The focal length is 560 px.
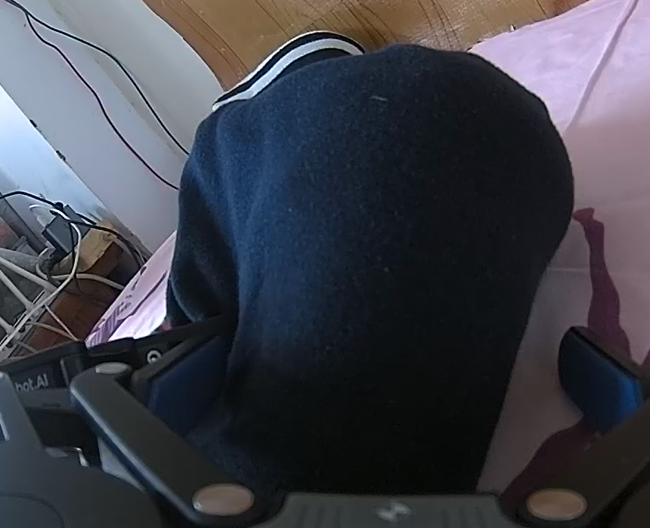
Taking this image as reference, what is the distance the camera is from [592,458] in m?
0.067

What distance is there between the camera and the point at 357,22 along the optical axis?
535 mm

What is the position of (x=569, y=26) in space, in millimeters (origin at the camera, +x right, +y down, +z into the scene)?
(181, -179, 373)

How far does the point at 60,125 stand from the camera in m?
0.778

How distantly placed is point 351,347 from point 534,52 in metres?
0.348

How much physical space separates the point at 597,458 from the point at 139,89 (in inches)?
33.40

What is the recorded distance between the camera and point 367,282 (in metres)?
0.126

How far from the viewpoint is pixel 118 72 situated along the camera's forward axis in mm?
798

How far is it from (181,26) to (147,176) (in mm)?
270

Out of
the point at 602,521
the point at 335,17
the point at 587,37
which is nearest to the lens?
the point at 602,521

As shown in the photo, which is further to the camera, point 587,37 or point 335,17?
point 335,17

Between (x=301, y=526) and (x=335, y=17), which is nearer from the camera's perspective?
(x=301, y=526)

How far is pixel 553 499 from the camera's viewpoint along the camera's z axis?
0.060 meters

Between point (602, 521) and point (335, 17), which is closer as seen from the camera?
point (602, 521)

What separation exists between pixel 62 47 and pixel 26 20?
0.077 metres

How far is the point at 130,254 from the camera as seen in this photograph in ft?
2.853

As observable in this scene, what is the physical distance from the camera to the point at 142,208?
2.773ft

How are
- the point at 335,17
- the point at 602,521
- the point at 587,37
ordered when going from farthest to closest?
the point at 335,17 → the point at 587,37 → the point at 602,521

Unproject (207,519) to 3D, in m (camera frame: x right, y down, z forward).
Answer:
(-0.014, 0.029, 0.059)

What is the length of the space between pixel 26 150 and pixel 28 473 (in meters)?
0.904

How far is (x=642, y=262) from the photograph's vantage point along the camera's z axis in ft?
0.613

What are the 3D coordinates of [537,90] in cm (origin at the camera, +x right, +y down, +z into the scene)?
(14.1, -11.6, 35.0)

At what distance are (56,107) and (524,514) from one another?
2.862 feet
